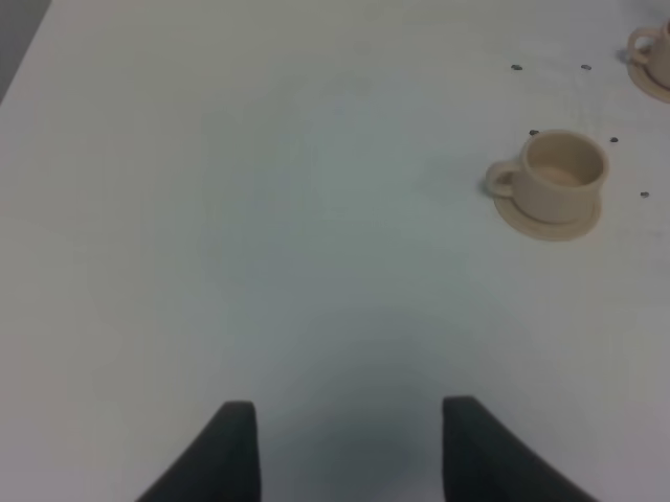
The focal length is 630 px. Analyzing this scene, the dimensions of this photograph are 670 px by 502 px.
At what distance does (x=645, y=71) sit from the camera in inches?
18.75

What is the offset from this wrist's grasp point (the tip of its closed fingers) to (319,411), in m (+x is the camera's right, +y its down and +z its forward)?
(-0.014, 0.050, 0.201)

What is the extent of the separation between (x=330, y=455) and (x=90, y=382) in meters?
0.13

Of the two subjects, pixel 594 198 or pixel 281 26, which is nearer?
pixel 594 198

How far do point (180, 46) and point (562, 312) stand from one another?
34.1cm

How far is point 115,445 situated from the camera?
315 mm

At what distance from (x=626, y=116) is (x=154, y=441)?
1.231ft

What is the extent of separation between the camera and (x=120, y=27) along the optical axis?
0.51 metres

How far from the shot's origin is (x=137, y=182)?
414mm

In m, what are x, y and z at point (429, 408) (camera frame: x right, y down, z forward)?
(0.046, 0.079, 0.326)

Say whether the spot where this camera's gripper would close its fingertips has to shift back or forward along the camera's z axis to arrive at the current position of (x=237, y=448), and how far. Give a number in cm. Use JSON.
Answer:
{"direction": "back", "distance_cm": 2.3}

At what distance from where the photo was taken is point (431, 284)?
0.37 m

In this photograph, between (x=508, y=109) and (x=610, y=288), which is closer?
(x=610, y=288)

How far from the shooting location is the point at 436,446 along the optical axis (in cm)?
31.5

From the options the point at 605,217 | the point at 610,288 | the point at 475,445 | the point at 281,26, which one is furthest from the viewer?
the point at 281,26

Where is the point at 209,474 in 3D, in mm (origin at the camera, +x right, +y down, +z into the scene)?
(-19, 31, 91)

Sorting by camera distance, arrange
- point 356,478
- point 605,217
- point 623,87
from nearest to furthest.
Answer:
point 356,478 → point 605,217 → point 623,87

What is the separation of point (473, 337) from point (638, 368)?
0.09m

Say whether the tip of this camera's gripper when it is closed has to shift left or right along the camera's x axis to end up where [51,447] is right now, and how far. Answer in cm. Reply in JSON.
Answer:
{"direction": "left", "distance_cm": 14.5}

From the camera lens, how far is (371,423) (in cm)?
32.2

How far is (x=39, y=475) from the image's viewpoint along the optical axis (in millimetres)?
306

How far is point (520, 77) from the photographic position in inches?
18.69

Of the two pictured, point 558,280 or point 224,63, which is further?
point 224,63

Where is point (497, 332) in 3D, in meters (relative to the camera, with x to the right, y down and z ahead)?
(0.087, 0.043, 0.352)

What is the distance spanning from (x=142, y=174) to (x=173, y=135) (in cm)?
3.9

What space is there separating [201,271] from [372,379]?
120 mm

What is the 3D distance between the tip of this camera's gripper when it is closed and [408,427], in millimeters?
207
